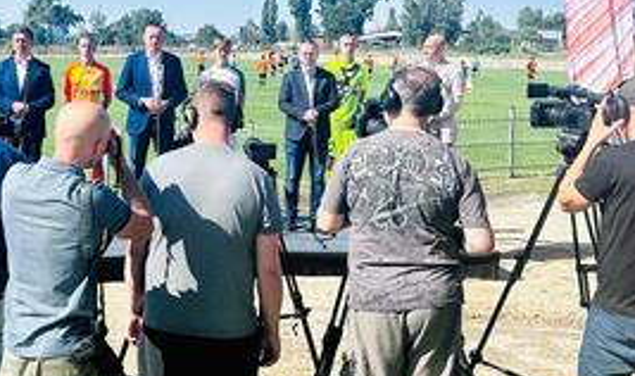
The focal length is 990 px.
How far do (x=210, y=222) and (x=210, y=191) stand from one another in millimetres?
125

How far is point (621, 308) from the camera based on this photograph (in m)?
4.31

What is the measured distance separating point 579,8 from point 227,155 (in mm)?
4721

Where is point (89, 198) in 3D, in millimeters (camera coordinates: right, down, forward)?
(-855, 40, 3636)

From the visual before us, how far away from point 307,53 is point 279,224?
6.39 m

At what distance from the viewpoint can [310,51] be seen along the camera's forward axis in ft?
33.7

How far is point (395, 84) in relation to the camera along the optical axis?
13.9ft

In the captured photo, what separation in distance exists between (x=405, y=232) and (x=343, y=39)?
7.48 metres

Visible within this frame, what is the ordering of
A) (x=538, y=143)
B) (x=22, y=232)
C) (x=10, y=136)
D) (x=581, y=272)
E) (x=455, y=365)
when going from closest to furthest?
(x=22, y=232) < (x=455, y=365) < (x=581, y=272) < (x=10, y=136) < (x=538, y=143)

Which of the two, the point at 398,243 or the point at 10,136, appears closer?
the point at 398,243

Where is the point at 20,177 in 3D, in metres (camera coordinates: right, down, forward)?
(-1.14, -0.04, 3.71)

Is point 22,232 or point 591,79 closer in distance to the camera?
point 22,232

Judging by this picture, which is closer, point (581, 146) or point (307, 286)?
point (581, 146)

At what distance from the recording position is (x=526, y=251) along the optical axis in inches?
198

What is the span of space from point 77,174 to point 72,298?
47cm

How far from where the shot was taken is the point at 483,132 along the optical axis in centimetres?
2638

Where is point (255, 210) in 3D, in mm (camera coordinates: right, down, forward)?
(-254, 92, 4021)

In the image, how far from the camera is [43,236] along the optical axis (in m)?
3.65

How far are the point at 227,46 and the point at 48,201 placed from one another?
740 centimetres

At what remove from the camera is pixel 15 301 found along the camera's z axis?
3.74 meters

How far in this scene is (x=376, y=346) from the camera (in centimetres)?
422

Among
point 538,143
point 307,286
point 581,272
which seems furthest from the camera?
point 538,143

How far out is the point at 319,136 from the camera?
35.9 ft
